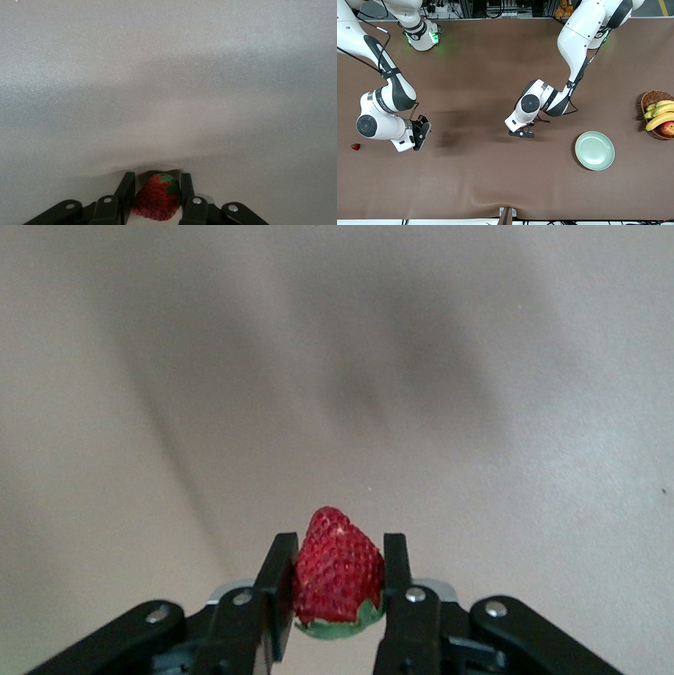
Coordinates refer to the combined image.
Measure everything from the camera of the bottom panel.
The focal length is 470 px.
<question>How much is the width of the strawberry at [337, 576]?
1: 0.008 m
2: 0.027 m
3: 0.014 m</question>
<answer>2</answer>
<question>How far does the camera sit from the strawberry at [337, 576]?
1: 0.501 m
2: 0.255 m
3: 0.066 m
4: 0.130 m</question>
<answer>4</answer>
